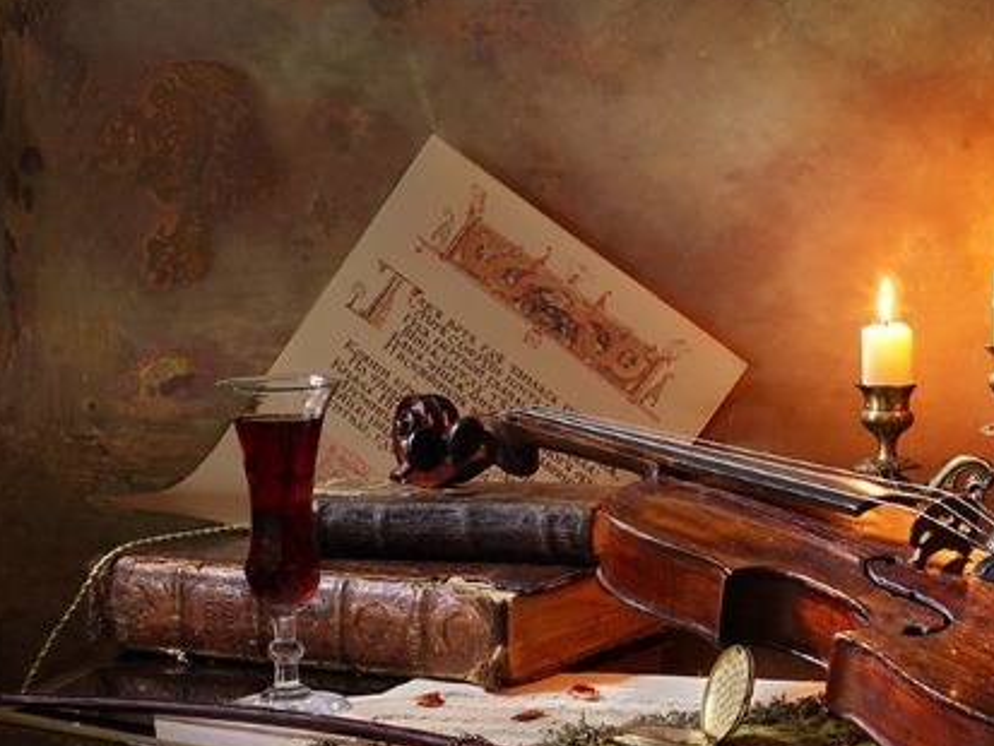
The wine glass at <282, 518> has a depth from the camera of 5.6 ft.
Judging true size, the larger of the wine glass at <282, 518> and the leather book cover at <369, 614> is the leather book cover.
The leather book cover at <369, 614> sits 5.9 ft from the camera.
